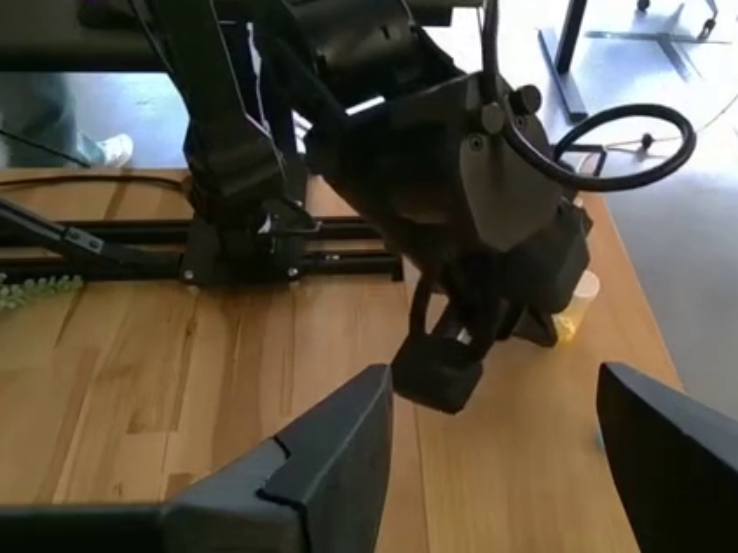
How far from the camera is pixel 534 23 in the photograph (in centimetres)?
281.2

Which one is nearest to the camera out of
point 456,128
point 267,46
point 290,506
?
point 290,506

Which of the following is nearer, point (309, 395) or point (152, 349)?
point (309, 395)

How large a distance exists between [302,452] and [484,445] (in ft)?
1.561

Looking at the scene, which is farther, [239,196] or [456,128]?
[239,196]

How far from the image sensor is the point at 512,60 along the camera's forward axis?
2.581m

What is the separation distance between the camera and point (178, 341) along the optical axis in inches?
23.46

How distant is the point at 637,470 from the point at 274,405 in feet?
1.604

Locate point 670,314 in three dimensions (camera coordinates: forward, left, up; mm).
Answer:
(1625, -931, -118)

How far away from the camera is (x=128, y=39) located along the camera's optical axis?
0.856 metres

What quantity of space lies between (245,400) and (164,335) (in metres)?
0.116

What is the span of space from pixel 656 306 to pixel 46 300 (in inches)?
62.75

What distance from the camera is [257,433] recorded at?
52.9 centimetres

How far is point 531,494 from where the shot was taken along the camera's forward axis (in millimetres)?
480

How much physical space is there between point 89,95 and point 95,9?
160.3cm

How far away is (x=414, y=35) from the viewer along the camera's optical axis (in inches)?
11.86

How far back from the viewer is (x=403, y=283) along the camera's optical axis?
2.098ft

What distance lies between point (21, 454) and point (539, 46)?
2.730m

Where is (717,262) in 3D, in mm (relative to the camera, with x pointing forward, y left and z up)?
(1762, -1181, 49)

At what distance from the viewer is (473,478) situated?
1.615ft

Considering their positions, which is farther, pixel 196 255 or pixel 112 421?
pixel 196 255

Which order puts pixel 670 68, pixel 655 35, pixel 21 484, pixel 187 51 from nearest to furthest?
pixel 187 51
pixel 21 484
pixel 670 68
pixel 655 35

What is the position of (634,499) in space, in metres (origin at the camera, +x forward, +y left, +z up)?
(0.085, -0.043, -0.036)
